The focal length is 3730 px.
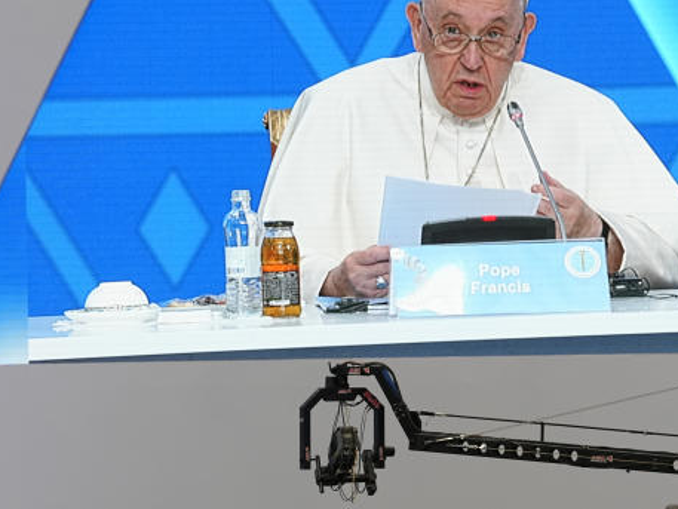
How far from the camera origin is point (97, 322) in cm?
2251

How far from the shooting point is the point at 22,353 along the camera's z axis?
74.6ft

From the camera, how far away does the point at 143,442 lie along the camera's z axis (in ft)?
73.7

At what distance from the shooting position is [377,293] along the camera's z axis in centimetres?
2170

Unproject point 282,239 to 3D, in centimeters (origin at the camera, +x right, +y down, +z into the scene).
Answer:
(-33, -9, 2179)

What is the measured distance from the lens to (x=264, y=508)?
22.2 metres

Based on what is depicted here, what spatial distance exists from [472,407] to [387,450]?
572cm

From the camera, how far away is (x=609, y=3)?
22073mm

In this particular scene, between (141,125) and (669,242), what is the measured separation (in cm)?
329

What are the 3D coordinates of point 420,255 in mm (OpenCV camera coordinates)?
(465, 8, 21248)

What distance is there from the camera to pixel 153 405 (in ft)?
73.7

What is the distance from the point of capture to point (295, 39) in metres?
22.4

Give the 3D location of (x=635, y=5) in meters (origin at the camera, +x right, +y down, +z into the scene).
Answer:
(1.76, -1.48, 22.10)

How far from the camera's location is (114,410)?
2251 centimetres

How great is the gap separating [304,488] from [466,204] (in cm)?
207

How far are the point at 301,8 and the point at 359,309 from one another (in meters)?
1.96

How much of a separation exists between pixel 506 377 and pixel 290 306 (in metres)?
1.34

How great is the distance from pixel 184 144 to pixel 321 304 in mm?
1359
